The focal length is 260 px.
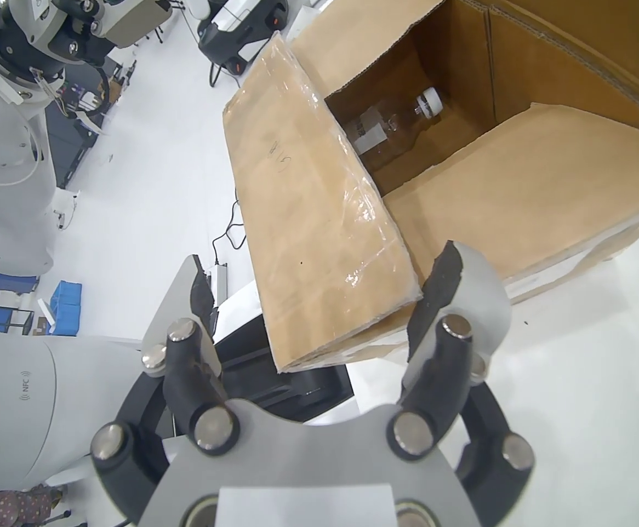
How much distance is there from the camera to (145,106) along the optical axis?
3.03 meters

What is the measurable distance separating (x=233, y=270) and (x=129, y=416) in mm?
1446

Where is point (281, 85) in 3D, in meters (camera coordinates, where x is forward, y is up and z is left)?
(0.231, 0.165, 0.036)

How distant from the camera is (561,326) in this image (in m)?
0.21

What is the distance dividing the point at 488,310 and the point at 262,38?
2.27m

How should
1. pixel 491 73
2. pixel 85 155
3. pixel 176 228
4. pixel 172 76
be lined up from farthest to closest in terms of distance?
pixel 85 155 → pixel 172 76 → pixel 176 228 → pixel 491 73

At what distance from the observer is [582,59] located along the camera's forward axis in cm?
10.7

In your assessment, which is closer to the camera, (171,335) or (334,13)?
(171,335)

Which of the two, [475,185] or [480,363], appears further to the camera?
[475,185]

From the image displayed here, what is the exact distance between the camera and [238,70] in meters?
1.84

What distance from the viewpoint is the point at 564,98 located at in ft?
0.43

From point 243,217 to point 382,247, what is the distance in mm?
143

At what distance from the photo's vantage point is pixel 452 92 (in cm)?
26.5

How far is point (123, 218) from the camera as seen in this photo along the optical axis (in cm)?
256.7

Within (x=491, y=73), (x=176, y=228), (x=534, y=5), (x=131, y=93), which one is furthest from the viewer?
(x=131, y=93)

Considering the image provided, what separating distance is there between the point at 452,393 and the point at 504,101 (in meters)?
0.23

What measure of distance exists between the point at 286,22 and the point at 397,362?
2236mm

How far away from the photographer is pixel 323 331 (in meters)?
0.16

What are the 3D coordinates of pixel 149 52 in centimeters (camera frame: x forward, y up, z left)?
(361.5, 318.6, 257.8)

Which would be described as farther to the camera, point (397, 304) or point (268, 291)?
point (268, 291)

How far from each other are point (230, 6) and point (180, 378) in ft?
7.69

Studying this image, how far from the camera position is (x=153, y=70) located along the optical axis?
3.25m

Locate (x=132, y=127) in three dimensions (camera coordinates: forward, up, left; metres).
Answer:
(3.083, 1.677, 2.328)
